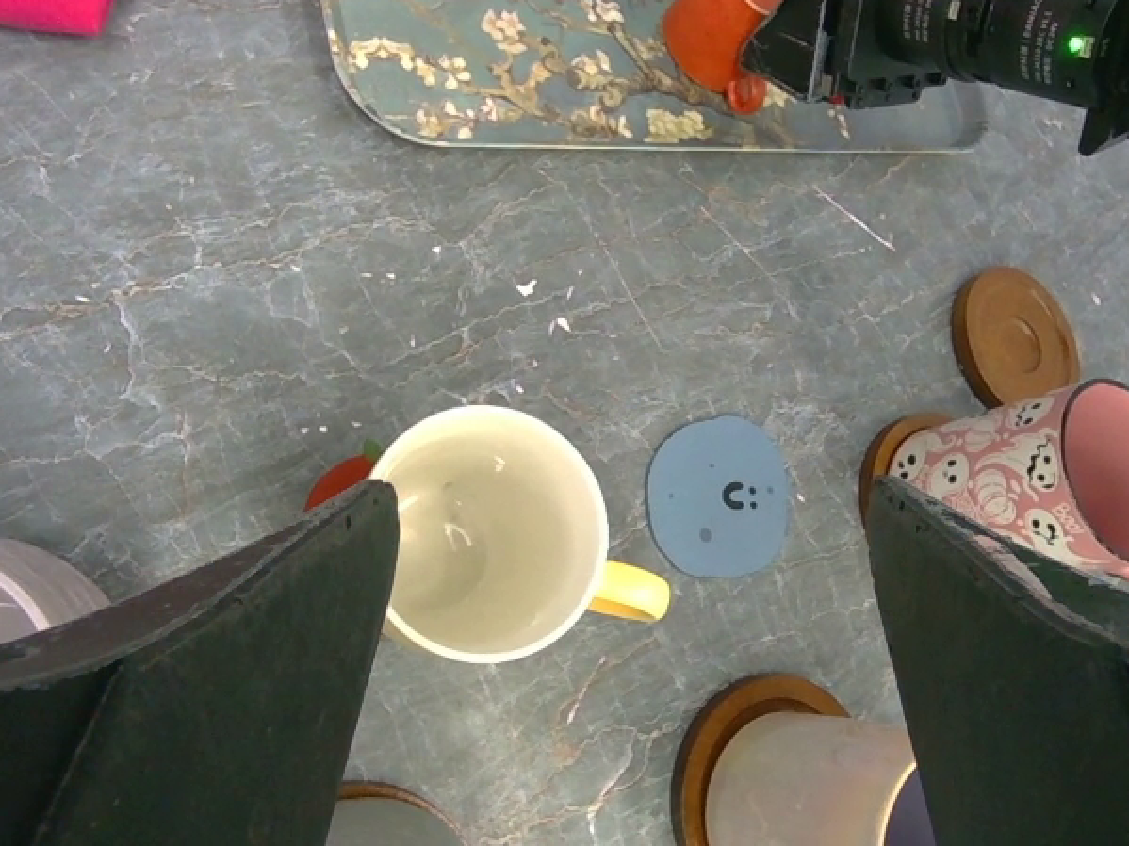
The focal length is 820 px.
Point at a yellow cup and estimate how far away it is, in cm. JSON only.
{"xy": [487, 536], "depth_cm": 34.8}
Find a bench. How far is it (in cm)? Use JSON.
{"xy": [110, 319], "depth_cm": 31.7}
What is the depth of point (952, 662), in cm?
10.8
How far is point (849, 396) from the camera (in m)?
0.475
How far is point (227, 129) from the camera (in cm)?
35.5
